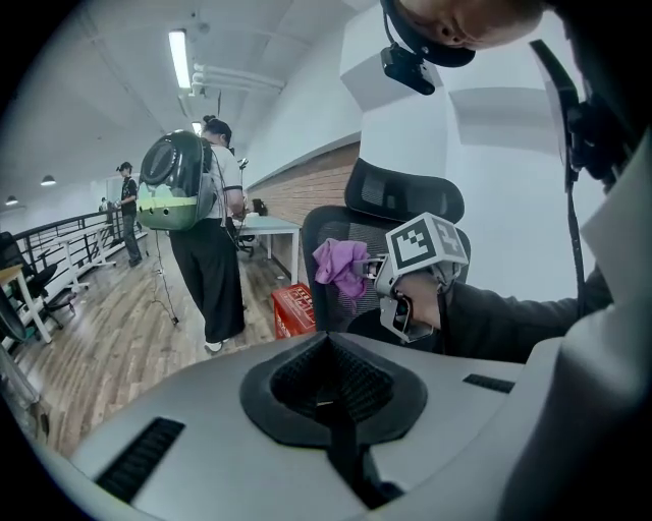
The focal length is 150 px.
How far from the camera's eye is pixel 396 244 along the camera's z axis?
199 mm

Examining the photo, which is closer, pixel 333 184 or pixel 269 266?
pixel 333 184

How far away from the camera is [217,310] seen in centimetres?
82.9

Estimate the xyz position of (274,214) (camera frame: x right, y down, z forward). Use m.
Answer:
(-0.825, -0.696, 2.339)

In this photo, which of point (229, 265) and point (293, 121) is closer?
point (229, 265)

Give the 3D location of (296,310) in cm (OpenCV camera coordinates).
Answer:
(-13.1, 24.0, 66.4)

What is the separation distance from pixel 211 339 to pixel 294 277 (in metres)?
1.086

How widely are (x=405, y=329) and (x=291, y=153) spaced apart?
1.763 metres

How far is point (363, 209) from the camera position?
0.364 metres

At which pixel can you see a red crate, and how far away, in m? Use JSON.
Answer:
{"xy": [296, 307], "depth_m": 0.686}

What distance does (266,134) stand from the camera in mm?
2095

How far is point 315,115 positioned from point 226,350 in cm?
197.5

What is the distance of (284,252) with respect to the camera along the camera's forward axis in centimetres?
203.3

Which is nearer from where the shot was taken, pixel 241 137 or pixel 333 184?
pixel 333 184

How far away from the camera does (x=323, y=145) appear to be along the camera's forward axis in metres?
0.981

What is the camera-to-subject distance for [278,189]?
2.121 meters

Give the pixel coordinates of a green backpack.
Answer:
[175,188]

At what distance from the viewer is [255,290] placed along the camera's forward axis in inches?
65.62

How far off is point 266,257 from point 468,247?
2.697 m
